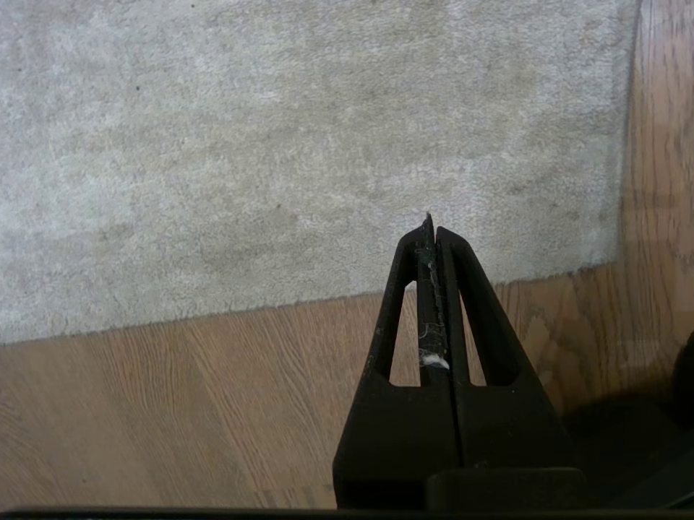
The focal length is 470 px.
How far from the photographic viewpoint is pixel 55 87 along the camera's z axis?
1.476 feet

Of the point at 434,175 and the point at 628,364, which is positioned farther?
the point at 628,364

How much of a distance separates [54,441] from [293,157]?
1.686 feet

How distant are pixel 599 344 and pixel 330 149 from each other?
1.197 ft

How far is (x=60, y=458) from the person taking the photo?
25.97 inches

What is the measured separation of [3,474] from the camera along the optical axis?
0.683 meters

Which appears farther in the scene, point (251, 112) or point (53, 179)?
point (53, 179)

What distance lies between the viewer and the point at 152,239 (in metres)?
0.499

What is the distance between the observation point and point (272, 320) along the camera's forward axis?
530 mm

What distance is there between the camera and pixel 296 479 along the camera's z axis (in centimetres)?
62.8

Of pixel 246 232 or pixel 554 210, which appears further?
pixel 246 232

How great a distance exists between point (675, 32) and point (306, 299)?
0.422 metres

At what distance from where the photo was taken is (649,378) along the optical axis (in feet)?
1.686

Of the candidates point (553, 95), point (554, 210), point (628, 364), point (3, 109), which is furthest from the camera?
point (628, 364)

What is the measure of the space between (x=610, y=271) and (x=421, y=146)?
242 mm

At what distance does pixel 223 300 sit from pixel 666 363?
0.506 meters

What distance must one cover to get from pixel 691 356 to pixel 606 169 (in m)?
0.235

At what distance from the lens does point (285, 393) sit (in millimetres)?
573

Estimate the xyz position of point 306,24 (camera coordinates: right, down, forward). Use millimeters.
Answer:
(-33, -199, 403)

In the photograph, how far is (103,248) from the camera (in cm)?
51.1

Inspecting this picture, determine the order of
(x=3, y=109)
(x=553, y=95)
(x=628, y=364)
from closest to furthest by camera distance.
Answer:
(x=553, y=95) → (x=3, y=109) → (x=628, y=364)

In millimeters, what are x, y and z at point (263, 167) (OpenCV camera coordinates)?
(-78, -87, 456)

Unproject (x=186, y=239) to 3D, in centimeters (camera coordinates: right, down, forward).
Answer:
(-16.2, -2.1, 49.5)
